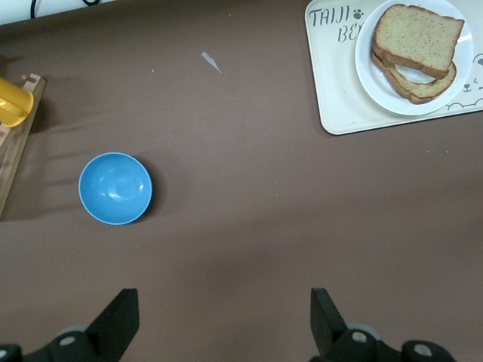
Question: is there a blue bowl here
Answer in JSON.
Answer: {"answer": true}

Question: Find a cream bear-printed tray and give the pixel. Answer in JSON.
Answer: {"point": [339, 105]}

